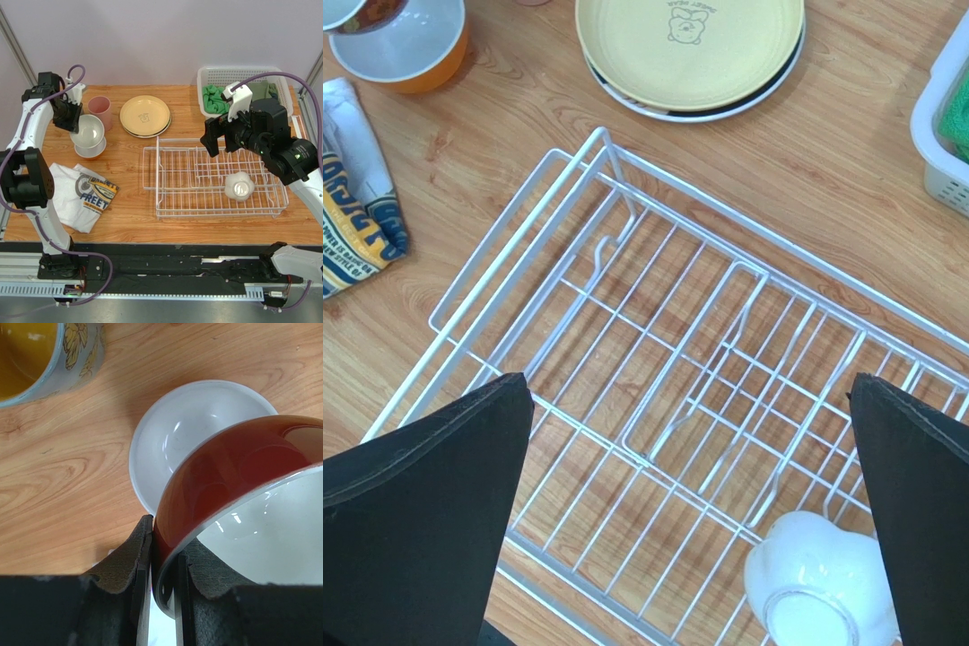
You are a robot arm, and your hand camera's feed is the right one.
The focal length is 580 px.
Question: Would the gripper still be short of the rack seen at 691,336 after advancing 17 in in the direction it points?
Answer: No.

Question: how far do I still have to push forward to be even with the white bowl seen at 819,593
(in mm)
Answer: 5 mm.

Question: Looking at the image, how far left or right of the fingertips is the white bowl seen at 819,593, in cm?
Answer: Right 7.2 cm.

